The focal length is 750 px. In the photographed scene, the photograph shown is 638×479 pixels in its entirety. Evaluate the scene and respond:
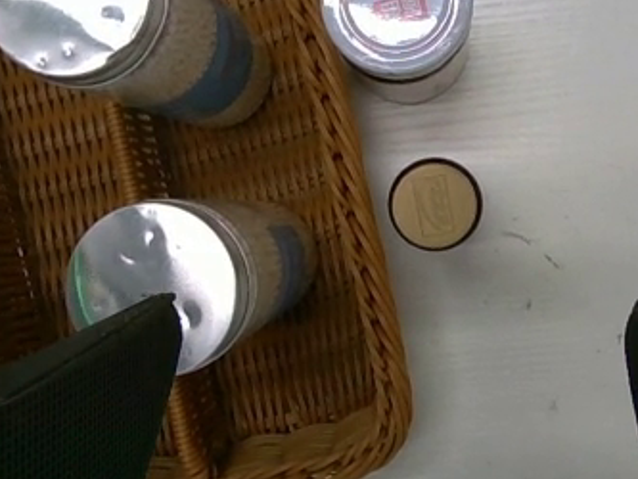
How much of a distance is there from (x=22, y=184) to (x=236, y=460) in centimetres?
18.4

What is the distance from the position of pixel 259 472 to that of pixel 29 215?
0.18m

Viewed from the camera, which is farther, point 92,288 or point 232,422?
point 232,422

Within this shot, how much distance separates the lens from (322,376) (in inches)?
15.74

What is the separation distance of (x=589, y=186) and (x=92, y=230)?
246 millimetres

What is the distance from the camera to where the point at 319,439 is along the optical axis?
373mm

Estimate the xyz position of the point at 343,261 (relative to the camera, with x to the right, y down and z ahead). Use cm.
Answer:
(1.4, 1.1, 39.3)

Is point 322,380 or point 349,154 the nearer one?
point 349,154

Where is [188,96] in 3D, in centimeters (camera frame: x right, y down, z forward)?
(-5.2, -5.8, 31.5)

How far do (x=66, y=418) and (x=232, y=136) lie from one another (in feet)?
0.99

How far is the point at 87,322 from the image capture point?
25.3 cm

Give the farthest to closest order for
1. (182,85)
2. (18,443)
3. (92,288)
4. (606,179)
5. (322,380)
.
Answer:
(322,380)
(606,179)
(182,85)
(92,288)
(18,443)

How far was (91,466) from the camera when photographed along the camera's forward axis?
12.0 centimetres

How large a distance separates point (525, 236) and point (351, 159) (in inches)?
4.32

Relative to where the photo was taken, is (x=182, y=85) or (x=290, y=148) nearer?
(x=182, y=85)

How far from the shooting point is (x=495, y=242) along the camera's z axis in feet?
1.27

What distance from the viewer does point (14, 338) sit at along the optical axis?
40.1cm

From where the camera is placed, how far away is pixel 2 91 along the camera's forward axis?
16.50 inches

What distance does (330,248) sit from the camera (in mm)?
395

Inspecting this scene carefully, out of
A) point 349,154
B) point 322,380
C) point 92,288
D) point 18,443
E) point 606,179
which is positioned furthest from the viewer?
point 322,380

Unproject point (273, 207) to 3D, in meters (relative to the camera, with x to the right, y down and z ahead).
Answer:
(-0.021, -0.015, 0.375)

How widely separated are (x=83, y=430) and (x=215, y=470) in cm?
26.5

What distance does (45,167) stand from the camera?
418 mm
